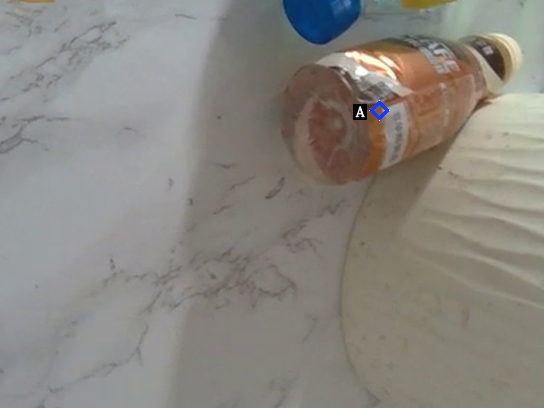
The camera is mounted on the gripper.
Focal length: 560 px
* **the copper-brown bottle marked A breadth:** 5.3 centimeters.
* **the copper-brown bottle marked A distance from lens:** 22.7 centimeters.
